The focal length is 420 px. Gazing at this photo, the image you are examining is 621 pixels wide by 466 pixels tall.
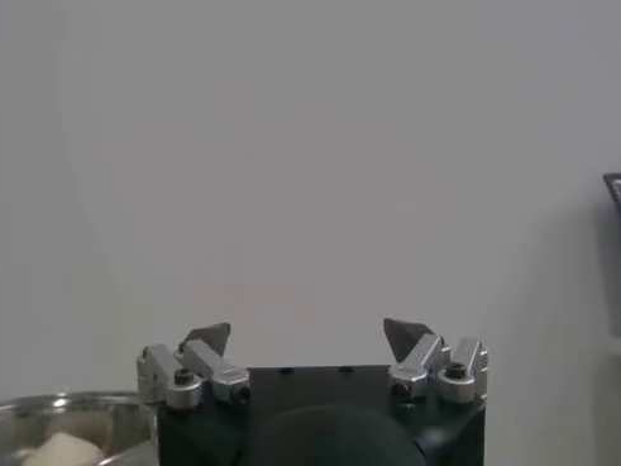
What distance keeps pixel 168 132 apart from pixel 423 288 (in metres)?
0.464

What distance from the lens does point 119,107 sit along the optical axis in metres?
0.659

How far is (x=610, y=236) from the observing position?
0.654m

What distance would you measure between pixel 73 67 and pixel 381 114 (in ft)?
1.656

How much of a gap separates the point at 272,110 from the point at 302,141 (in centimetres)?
7.0

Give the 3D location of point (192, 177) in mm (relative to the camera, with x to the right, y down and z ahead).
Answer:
(-184, -86, 647)

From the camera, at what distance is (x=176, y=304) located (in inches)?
24.48

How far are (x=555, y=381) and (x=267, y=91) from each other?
623 millimetres

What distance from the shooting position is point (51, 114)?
0.652m

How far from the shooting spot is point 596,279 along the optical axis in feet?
2.111

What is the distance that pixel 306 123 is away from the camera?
66.3 centimetres

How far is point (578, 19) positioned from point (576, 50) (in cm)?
5.4

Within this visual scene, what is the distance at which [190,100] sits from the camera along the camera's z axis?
0.665 metres

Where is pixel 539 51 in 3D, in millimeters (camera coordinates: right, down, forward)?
(373, -296, 691)

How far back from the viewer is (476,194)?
0.656 metres

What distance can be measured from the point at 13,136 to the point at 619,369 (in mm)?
984

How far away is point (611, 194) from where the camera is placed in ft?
2.029

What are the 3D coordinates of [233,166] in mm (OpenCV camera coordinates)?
(-121, -104, 652)
